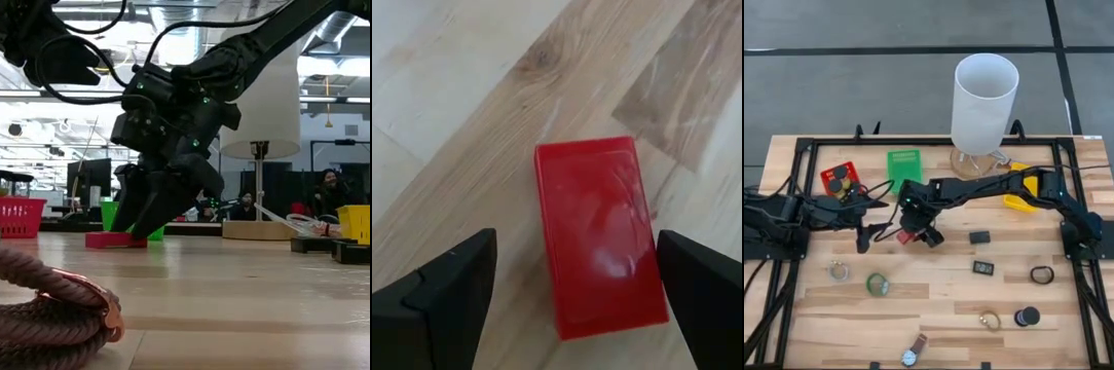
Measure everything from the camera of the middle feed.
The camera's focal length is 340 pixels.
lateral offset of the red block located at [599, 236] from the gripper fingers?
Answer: 0.7 centimetres to the right
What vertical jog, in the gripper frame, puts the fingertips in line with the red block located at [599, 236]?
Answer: 0.3 centimetres up
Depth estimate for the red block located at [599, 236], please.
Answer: 10.8 centimetres
